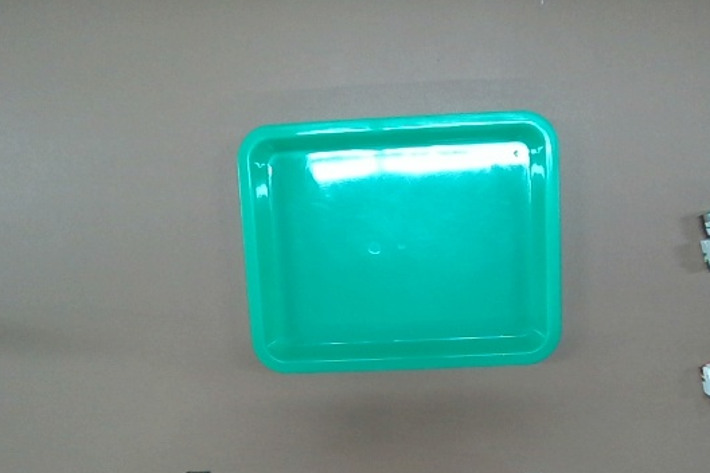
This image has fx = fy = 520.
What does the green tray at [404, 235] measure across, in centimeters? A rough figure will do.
About 33 cm.
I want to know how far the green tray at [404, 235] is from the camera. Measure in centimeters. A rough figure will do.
About 57 cm.
